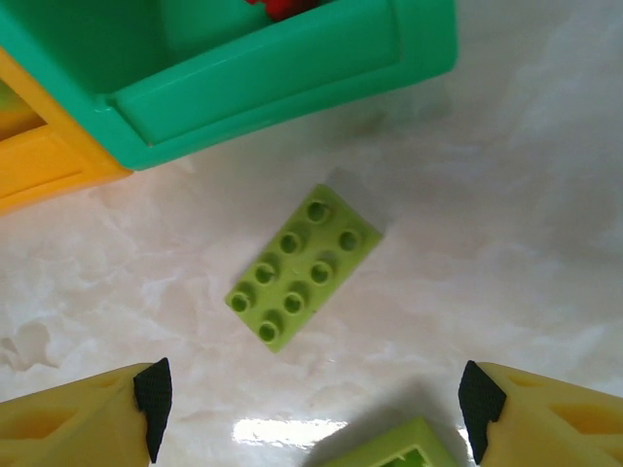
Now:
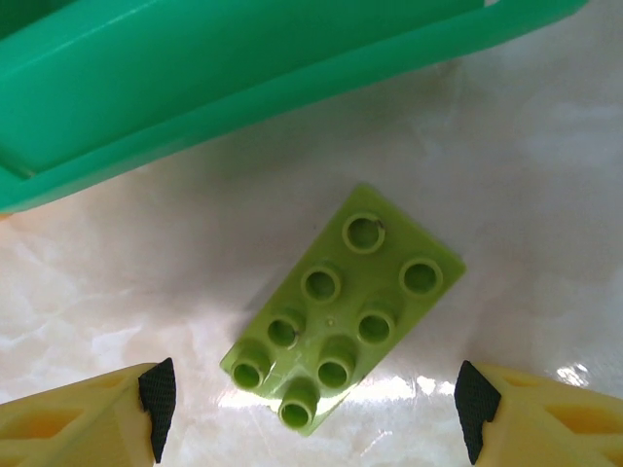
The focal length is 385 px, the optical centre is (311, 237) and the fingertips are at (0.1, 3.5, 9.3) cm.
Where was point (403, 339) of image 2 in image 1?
[340, 286]
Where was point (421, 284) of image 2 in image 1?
[348, 245]
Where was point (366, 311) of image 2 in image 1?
[315, 262]
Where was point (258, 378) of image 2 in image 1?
[246, 305]
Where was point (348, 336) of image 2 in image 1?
[304, 280]
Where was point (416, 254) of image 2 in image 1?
[346, 226]
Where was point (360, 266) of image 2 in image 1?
[314, 232]
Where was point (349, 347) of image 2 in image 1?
[305, 288]
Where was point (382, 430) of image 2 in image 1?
[328, 359]
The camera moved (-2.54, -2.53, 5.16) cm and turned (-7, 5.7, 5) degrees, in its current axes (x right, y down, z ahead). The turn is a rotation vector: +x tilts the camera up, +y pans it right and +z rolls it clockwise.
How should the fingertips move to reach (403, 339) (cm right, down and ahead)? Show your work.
In image 1: (340, 286)
Lens distortion: small
With the camera's turn undone = (340, 286) rotated by (7, -5.7, -5) degrees = (304, 238)
Parallax in y = 238 - 339 = -101 px
Pixels from centre = 238 - 237 = 1 px
Depth = (focal length * move down - pixels from centre * move ahead) / parallax = (385 * (-2.53) - 1 * 5.16) / (-101) = (-974.05 - 5.16) / (-101) = -979.21 / (-101) = 9.7 cm
Right of the camera = (x - centre x) * depth / focal length = (403 - 311) * 9.7 / 385 = 2.3 cm
Down from the camera = (y - centre y) * depth / focal length = (339 - 237) * 9.7 / 385 = 2.6 cm
From the fingertips = (right, down, depth) - fingertips = (2.3, 2.6, 9.7) - (0.1, 3.5, 9.3) = (2.2, -0.9, 0.4) cm
If I closed now, would that point be between the fingertips? maybe
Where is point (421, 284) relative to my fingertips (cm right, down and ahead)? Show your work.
In image 1: (348, 245)
Lens distortion: small
With the camera's turn undone = (348, 245) rotated by (7, -5.7, -5) degrees = (308, 196)
Parallax in x = 308 - 421 = -113 px
Pixels from centre = 308 - 311 = -3 px
Depth = (focal length * move right - pixels from centre * move ahead) / parallax = (385 * (-2.54) - (-3) * 5.16) / (-113) = (-977.9 - (-15.48)) / (-113) = -962.42 / (-113) = 8.5 cm
Right of the camera = (x - centre x) * depth / focal length = (421 - 311) * 8.5 / 385 = 2.4 cm
Down from the camera = (y - centre y) * depth / focal length = (284 - 237) * 8.5 / 385 = 1.0 cm
From the fingertips = (right, down, depth) - fingertips = (2.4, 1.0, 8.5) - (0.1, 3.5, 9.3) = (2.3, -2.5, -0.8) cm
If I closed now, would that point be between the fingertips? no
